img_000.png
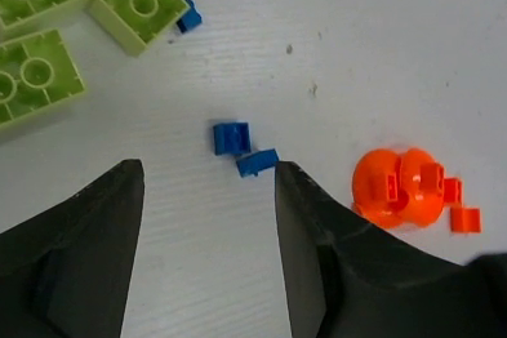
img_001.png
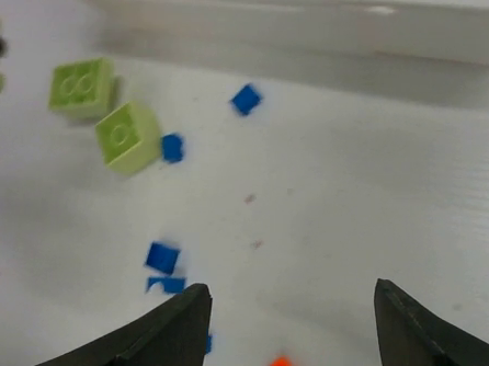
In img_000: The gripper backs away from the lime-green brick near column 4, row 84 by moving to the right.
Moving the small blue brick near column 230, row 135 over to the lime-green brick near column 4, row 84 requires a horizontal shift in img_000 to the left.
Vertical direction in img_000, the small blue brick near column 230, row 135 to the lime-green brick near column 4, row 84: up.
